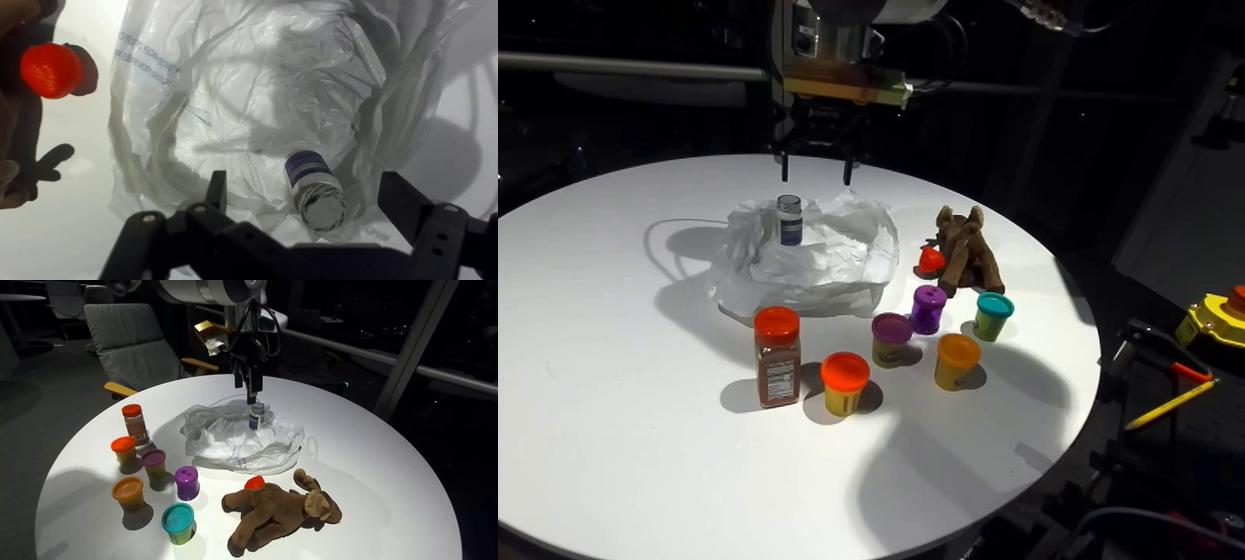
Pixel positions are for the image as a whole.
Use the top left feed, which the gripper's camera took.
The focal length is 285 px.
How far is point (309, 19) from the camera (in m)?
0.25
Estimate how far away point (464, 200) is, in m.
0.34
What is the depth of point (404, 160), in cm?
29.2
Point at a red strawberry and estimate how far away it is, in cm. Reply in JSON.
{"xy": [52, 71], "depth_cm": 22.9}
